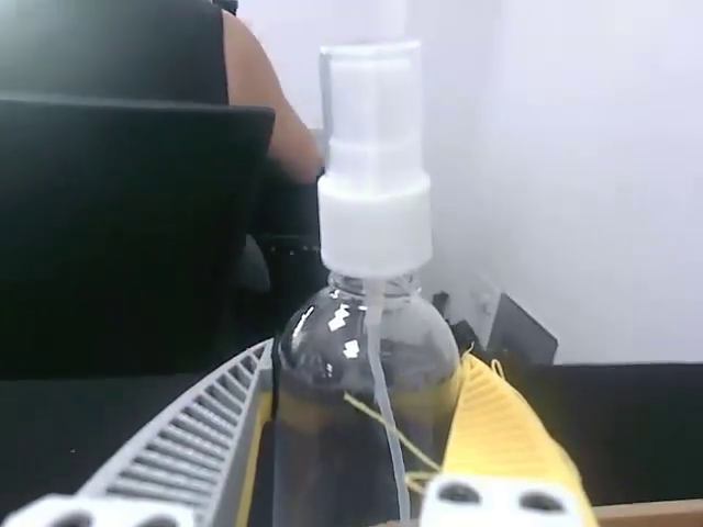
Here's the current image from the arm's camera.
How far off is the capped bottle at (x=369, y=362) from whoever took this picture (cm)?
Answer:
10.7
Estimate how far from the lens point (x=622, y=118) is. Report lengths in cm.
Answer:
103.9
Which is the more faraway one, point (x=631, y=146) or point (x=63, y=242)?
Answer:
point (x=631, y=146)
